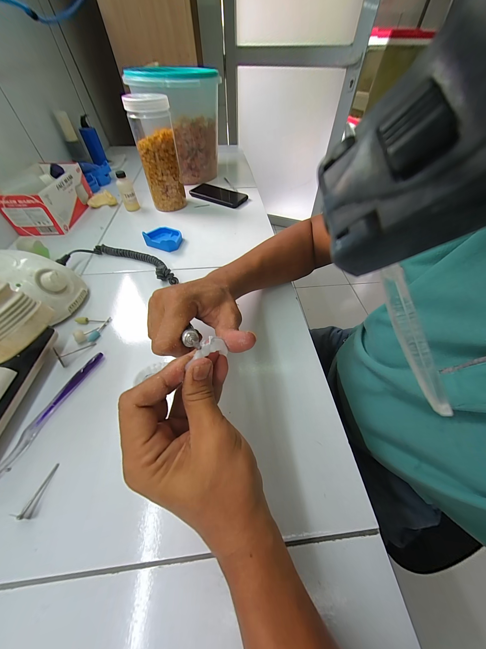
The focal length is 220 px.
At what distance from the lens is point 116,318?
35.3 cm

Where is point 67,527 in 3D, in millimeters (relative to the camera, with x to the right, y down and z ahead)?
(-163, 188, 201)

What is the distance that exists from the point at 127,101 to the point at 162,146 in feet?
0.286

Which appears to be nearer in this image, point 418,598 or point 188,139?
point 418,598

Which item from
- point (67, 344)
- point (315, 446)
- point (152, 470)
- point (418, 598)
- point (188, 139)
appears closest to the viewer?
point (152, 470)

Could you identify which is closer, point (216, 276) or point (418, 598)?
point (216, 276)

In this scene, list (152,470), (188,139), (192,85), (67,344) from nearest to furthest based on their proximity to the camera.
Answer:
(152,470) → (67,344) → (192,85) → (188,139)

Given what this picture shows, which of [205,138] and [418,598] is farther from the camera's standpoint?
[205,138]

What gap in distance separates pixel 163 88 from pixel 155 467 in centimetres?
75.9

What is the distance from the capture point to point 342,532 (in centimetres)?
20.0

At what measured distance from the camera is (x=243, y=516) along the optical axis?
0.459 ft

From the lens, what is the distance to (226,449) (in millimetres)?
146

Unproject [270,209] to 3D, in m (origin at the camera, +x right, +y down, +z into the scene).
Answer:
(0.251, -1.042, 1.971)

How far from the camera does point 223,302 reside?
0.777ft

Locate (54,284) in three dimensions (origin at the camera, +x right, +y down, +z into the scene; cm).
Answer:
(-27.6, -5.8, 31.9)

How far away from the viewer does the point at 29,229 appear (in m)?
0.490

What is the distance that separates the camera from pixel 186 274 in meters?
0.434

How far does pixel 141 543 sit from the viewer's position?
0.195 m

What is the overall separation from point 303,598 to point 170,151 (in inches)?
27.60

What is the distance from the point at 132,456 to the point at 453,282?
28.1 centimetres

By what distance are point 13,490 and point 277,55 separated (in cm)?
224.7

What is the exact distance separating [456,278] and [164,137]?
0.593 m

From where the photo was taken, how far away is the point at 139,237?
0.563 meters
